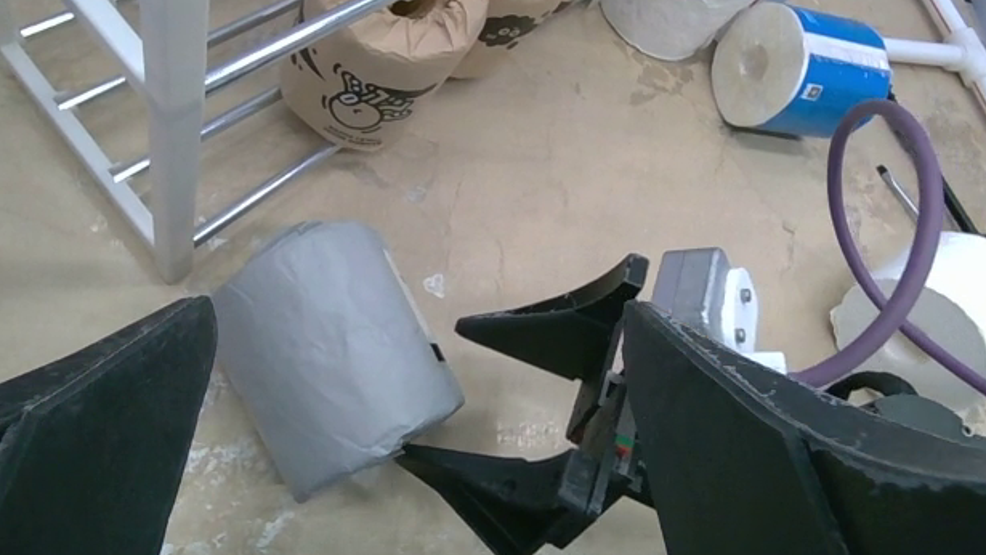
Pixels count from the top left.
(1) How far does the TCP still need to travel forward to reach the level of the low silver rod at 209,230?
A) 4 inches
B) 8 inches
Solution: B
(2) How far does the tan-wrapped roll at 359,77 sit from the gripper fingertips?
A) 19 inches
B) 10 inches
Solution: B
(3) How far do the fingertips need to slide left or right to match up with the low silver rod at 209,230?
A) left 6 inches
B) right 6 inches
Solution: A
